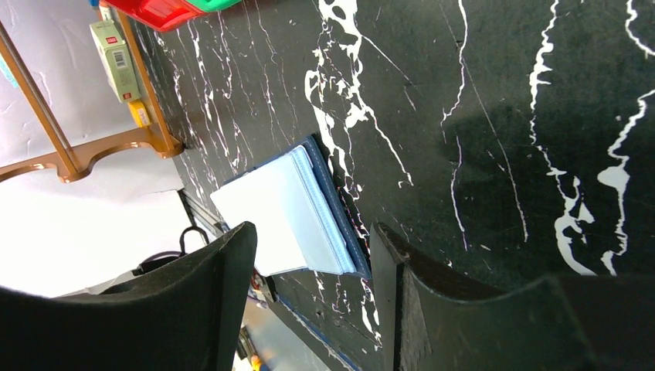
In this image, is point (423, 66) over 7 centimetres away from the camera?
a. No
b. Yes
b. Yes
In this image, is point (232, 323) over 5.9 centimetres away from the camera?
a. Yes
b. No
a. Yes
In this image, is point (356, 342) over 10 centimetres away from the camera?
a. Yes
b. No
a. Yes
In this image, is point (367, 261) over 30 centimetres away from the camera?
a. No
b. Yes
a. No
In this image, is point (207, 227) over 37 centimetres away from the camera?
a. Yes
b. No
a. Yes
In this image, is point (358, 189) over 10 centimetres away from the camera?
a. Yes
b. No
a. Yes
